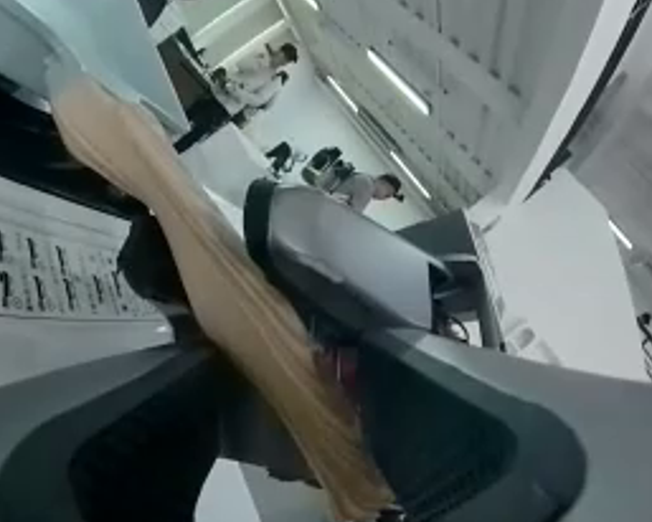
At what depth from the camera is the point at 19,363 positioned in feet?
0.368

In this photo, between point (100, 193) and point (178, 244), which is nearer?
point (178, 244)

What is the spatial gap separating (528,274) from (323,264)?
213.70 inches

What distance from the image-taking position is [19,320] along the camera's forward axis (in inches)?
4.62

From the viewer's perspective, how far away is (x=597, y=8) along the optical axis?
4.201 feet

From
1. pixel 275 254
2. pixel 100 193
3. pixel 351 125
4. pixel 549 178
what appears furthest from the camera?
pixel 351 125

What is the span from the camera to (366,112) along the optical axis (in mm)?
5965

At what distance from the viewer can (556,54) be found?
1.755m

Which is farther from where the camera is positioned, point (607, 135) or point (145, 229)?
point (607, 135)

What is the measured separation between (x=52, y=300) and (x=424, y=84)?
489.9 cm

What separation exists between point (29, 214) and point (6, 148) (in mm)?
39

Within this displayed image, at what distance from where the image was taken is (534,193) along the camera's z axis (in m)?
5.139

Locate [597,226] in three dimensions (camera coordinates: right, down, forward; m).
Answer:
(3.955, -0.287, 5.072)

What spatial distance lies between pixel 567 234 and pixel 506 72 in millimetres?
3203

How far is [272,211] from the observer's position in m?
0.083

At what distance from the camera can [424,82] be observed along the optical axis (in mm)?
4255

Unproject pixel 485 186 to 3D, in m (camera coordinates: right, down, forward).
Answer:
(2.192, -0.937, 4.997)

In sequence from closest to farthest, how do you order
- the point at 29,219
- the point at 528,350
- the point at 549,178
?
the point at 29,219 < the point at 528,350 < the point at 549,178

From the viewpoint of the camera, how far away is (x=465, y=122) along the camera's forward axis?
4.199m

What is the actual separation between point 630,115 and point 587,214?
169.5 cm

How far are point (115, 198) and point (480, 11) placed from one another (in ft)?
10.162

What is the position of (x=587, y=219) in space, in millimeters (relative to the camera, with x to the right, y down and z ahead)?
(3806, -411, 5093)

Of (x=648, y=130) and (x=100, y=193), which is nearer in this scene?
(x=100, y=193)
